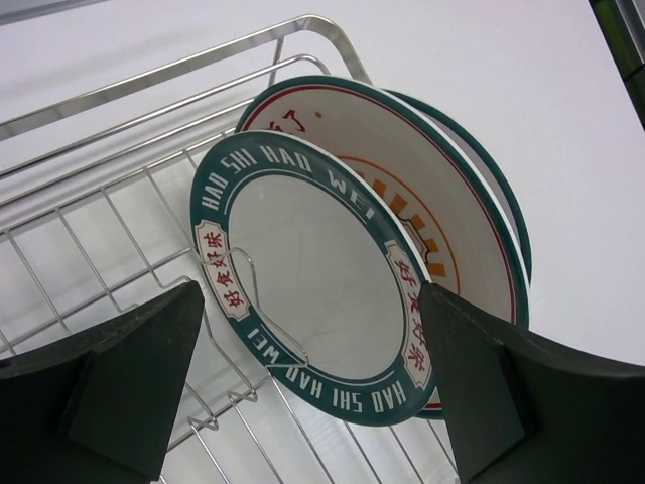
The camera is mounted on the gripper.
To slide the rack at (x=95, y=234) away from the centre of the photo, which side of it should you push on, left or right? Answer: right
In a left-right mirrored copy of this photo, which side shows the rack at (x=95, y=234), right or left? Answer: right
